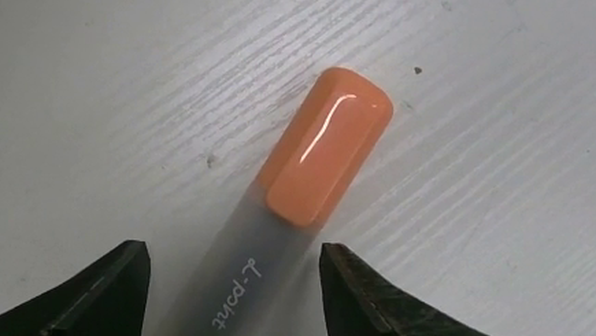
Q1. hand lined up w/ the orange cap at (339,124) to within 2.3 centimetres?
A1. Nope

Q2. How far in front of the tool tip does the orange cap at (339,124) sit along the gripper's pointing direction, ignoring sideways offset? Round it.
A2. 2 centimetres

